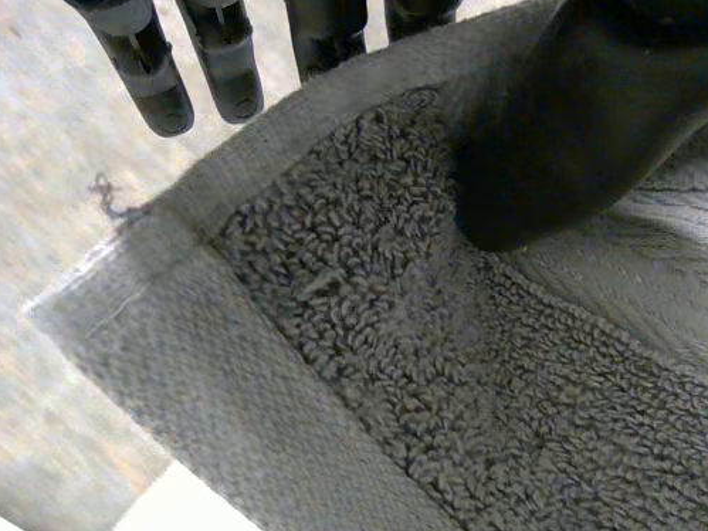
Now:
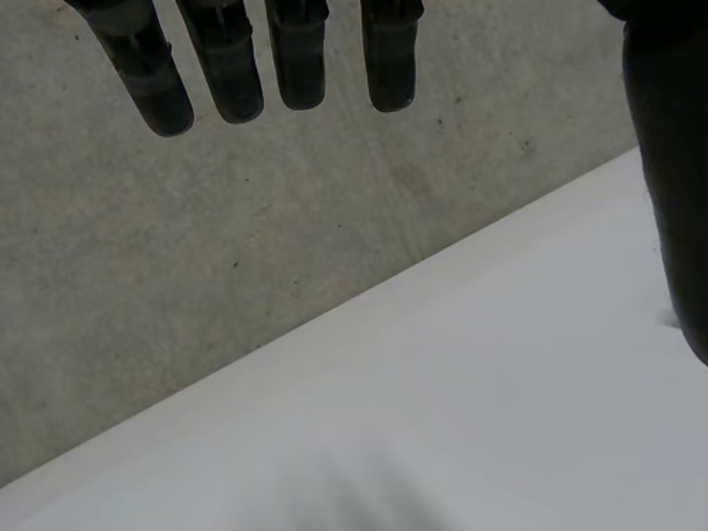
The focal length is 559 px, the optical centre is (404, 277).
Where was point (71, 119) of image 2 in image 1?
[47, 129]
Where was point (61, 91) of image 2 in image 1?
[25, 100]
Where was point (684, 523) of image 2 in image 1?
out of view
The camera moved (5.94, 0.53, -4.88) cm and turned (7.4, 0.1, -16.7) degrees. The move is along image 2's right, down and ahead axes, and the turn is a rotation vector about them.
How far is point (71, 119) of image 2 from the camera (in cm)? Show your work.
In image 1: (47, 129)
Lens distortion: small
With the camera's turn undone = (47, 129) rotated by (-7.4, -0.1, 16.7) degrees = (104, 111)
Parallax in x = 104 - 71 = 33 px
Pixels from centre = 104 - 404 = -300 px
Depth = (focal length · move right - pixels from centre · move ahead) / parallax = (559 · 5.94 - (-300) · (-4.88)) / 33 = (3320.46 - 1464) / 33 = 1856.46 / 33 = 56.3 cm
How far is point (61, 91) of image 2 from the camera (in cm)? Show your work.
In image 1: (25, 100)
Lens distortion: small
With the camera's turn undone = (25, 100) rotated by (-7.4, -0.1, 16.7) degrees = (94, 80)
Parallax in x = 94 - 61 = 33 px
Pixels from centre = 94 - 404 = -310 px
Depth = (focal length · move right - pixels from centre · move ahead) / parallax = (559 · 5.94 - (-310) · (-4.88)) / 33 = (3320.46 - 1512.8) / 33 = 1807.66 / 33 = 54.8 cm
